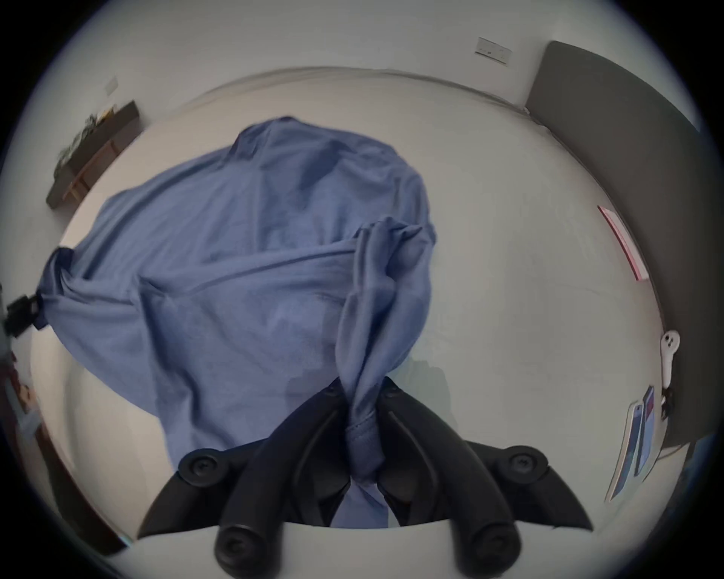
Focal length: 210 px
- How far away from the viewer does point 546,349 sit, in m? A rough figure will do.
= 0.14
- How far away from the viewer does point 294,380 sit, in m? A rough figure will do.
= 0.15
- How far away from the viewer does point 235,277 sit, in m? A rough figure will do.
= 0.16
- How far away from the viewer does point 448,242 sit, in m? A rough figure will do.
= 0.18
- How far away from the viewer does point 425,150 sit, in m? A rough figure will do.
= 0.25
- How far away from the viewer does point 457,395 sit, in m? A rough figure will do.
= 0.13
